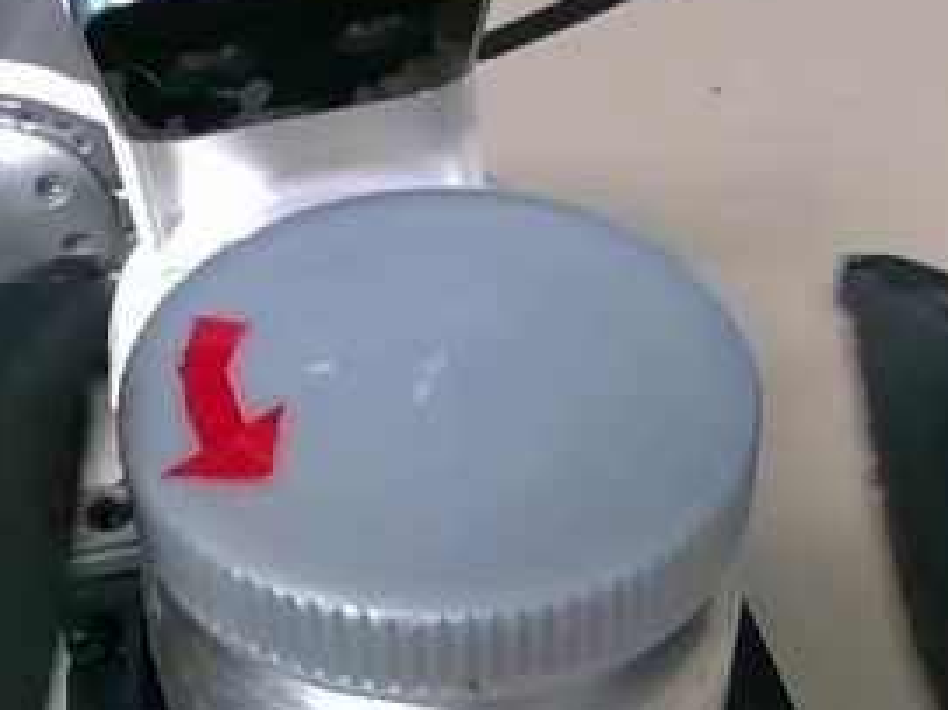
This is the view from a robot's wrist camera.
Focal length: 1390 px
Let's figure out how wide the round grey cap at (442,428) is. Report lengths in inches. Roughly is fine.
2 in
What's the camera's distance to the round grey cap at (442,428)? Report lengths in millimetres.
113 mm
